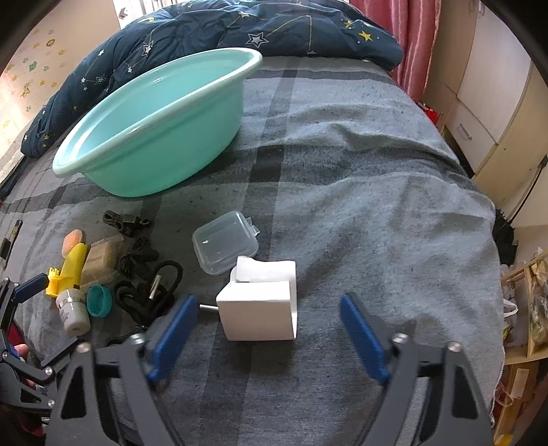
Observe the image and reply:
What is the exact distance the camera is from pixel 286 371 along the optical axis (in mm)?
111

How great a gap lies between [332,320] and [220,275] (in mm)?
83

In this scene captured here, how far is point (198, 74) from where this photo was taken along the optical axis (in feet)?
0.778

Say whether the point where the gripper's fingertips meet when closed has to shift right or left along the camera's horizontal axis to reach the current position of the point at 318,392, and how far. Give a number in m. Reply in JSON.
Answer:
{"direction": "right", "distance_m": 0.028}

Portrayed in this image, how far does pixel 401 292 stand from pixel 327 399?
0.084m

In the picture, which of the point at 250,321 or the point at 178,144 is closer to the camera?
the point at 250,321

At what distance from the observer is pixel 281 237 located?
0.515 feet

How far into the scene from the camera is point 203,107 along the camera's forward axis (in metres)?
0.133

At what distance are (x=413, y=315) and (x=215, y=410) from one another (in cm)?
14.3

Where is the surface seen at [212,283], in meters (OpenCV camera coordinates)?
(-0.042, 0.033, 0.146)

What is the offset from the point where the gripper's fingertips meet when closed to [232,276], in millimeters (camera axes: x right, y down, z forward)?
(-26, -12, 7)

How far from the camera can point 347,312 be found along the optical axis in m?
0.097

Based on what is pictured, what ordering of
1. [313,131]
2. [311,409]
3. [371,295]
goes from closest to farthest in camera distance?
[311,409]
[371,295]
[313,131]

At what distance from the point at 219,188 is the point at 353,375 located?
18.4 centimetres

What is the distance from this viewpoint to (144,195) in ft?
0.623

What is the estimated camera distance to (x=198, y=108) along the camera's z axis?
13.0 centimetres

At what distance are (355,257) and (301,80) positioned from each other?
347 millimetres

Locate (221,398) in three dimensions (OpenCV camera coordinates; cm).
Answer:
(-3.2, 10.3, 10.4)

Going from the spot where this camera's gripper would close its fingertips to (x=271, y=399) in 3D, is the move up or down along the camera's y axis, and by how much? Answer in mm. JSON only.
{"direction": "down", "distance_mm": 63}

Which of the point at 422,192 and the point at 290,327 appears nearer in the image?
the point at 290,327

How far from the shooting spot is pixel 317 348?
116 millimetres

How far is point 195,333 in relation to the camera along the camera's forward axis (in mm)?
129

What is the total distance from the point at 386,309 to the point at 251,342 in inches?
3.51

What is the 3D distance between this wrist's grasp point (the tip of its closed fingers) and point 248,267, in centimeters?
2.4

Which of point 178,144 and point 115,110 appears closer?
point 178,144

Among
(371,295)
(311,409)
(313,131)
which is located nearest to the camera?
(311,409)

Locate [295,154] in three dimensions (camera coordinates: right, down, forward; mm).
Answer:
(25, -83, 197)
